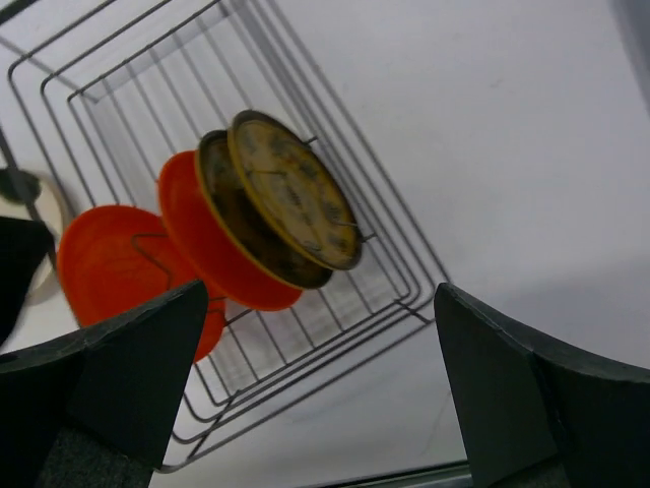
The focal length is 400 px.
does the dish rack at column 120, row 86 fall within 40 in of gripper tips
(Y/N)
Y
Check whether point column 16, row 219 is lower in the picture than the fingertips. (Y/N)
N
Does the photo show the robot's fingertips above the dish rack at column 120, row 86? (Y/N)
N
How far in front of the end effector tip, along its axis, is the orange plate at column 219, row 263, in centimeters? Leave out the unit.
8.5
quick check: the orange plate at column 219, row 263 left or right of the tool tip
left
